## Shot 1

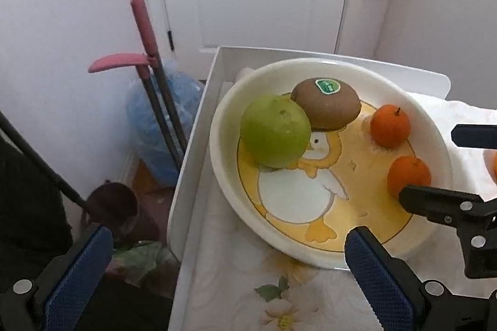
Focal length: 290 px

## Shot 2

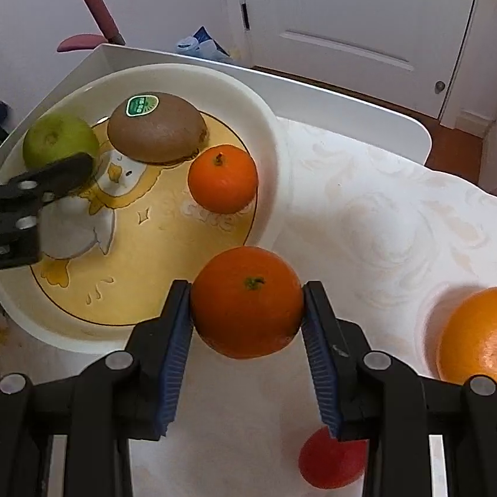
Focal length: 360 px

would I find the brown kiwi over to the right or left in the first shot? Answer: right
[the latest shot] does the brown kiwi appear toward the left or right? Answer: left
